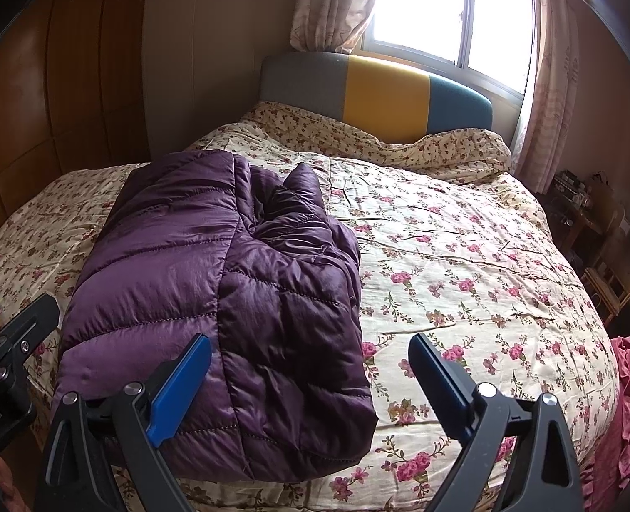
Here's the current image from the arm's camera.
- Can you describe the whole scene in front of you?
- I'm looking at a bed with a cream cover patterned with pink flowers, and a purple quilted item is lying on it. Behind the bed is a rounded headboard in grey, yellow and blue, below a bright window with curtains. Gripper fingers reach in from the bottom of the view, and some wooden furniture stands off to the right.
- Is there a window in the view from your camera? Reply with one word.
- Yes
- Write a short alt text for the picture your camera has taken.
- A puffy purple quilted item lies on a bed with a floral cover, with robot grippers in the foreground.
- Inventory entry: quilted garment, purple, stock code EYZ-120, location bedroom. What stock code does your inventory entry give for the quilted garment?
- The stock code given is EYZ-120.
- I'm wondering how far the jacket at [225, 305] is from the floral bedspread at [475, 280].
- 0.34 m.
